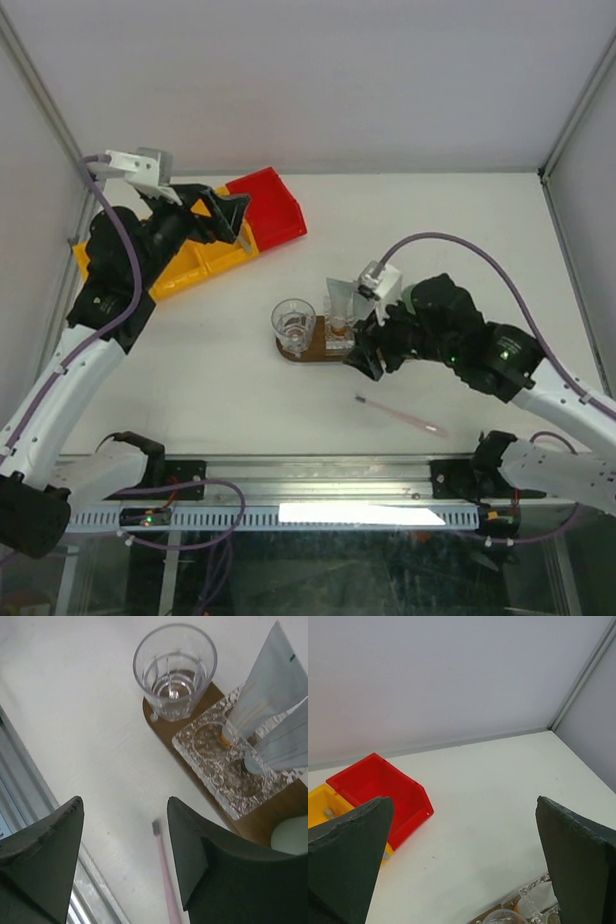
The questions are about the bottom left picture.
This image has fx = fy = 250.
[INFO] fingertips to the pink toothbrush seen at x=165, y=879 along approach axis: 0.7in
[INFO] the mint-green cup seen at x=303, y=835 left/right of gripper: right
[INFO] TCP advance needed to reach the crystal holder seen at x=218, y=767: 2.8in
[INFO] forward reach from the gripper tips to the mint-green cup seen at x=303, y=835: 0.3in
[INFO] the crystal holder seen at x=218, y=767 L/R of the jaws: right
